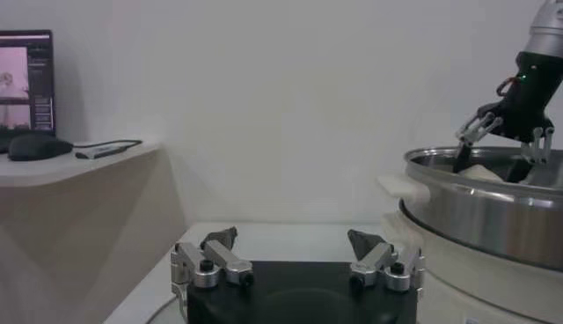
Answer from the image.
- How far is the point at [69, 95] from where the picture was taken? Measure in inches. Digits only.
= 27.9
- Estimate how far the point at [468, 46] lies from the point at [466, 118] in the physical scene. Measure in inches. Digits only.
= 6.2
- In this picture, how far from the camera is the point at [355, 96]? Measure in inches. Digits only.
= 26.3
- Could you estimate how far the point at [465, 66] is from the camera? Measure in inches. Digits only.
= 25.3
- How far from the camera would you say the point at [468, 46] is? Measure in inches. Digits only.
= 25.0
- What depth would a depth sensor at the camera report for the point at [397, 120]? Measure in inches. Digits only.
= 26.5
